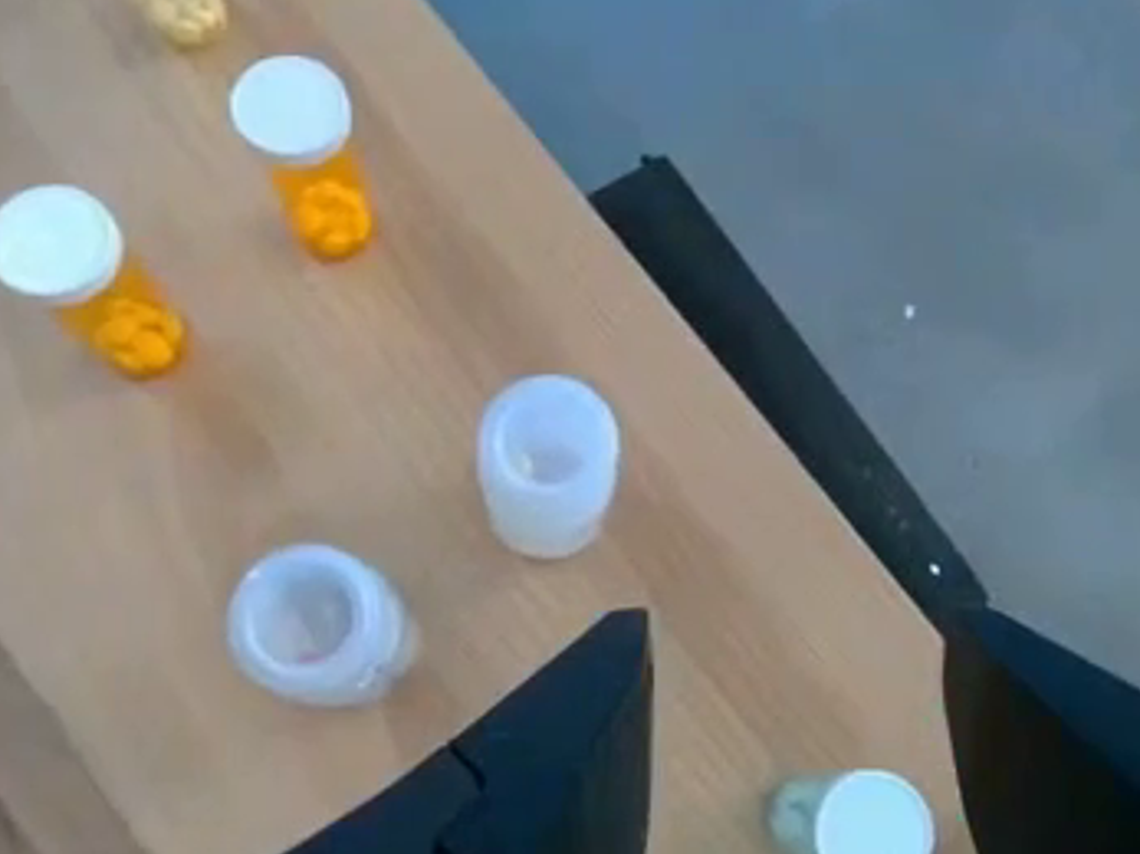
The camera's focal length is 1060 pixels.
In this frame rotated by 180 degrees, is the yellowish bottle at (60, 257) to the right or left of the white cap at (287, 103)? right
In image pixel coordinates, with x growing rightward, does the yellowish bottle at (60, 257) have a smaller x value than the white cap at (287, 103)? yes
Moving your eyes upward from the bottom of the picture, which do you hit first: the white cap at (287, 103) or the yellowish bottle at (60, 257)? the yellowish bottle
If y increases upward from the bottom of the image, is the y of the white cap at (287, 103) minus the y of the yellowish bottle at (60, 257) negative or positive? positive
